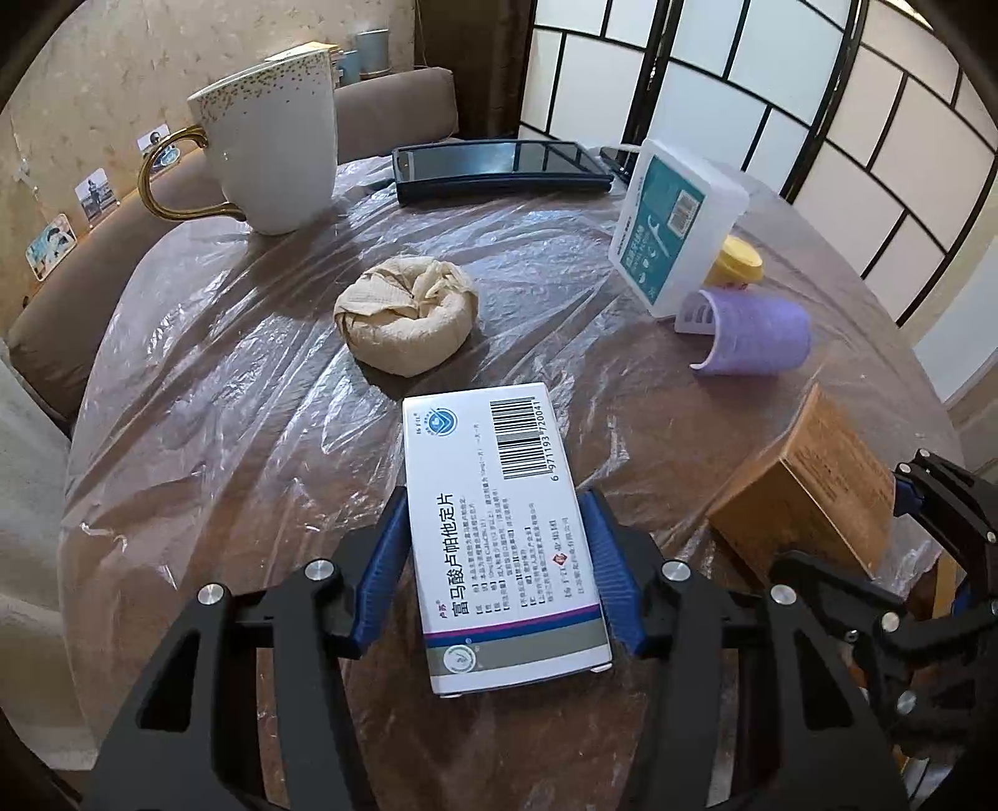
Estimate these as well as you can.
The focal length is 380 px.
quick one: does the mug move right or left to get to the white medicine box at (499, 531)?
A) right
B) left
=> A
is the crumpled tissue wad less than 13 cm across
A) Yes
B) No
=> A
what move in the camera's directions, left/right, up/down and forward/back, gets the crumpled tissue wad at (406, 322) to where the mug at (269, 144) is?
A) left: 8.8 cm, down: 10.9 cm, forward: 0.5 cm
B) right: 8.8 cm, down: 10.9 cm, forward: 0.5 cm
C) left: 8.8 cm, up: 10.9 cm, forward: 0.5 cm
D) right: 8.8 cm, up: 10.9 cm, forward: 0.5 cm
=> C
